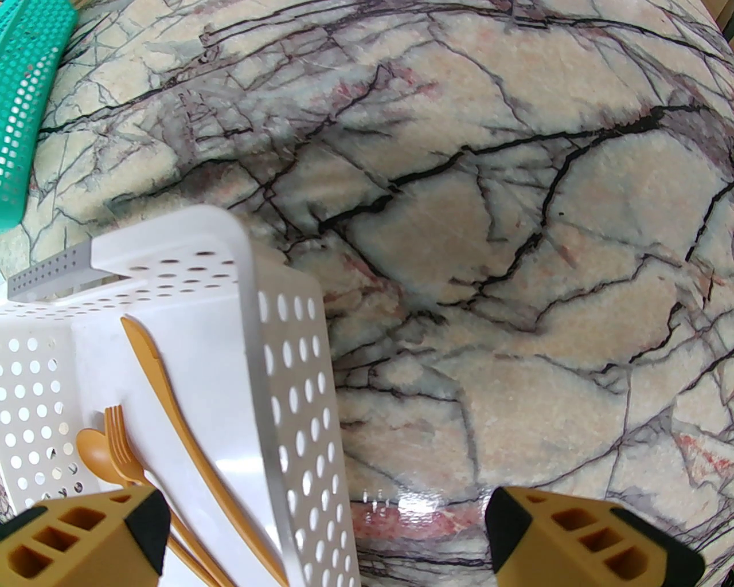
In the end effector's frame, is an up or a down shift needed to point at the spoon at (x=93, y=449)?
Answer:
down
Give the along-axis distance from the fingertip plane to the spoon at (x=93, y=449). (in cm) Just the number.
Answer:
7.6
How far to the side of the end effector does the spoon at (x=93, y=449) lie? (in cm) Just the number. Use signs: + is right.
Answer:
-15.9
